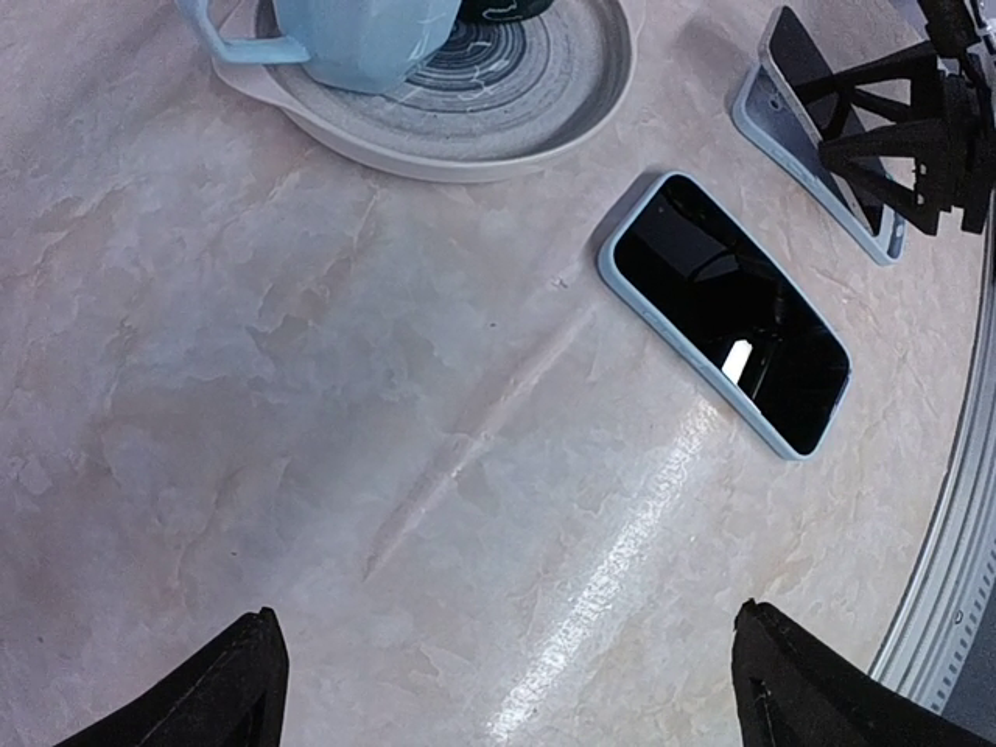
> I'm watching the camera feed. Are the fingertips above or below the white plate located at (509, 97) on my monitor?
below
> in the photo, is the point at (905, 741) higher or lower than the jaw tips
lower
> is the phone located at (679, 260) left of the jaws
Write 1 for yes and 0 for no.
0
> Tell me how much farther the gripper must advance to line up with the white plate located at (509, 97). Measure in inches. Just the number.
8.0
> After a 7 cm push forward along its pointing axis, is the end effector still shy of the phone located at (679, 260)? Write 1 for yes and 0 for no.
1
